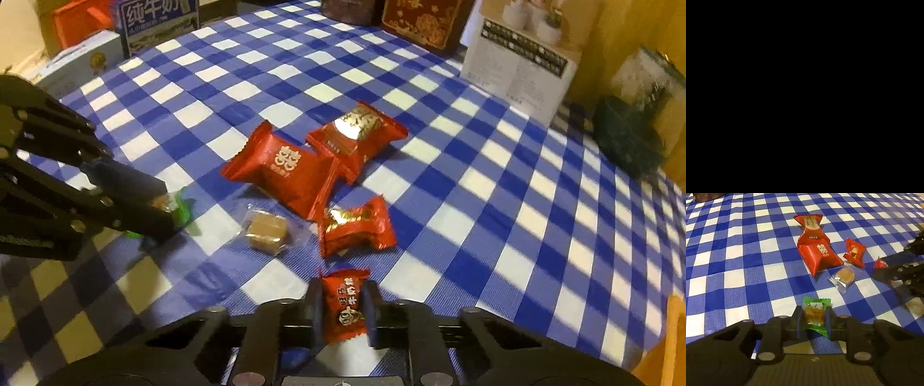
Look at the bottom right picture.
[request] Which would the camera see as farther away: the green-wrapped candy at (815, 314) or the spot at (864, 222)?
[reply] The spot at (864, 222)
[request] Estimate how far from the lens the large red snack pack at (820, 254) is. Answer in centimetres.
[reply] 20 centimeters
[request] Report the depth value at the spot at (741, 265). Answer in centimetres.
[reply] 21 centimeters
[request] what is distance of the spot at (727, 300) to the camera
Answer in centimetres.
[reply] 18 centimeters
[request] How much greater is the camera distance to the spot at (796, 269) than to the spot at (727, 294) in centimetres?
[reply] 3 centimeters
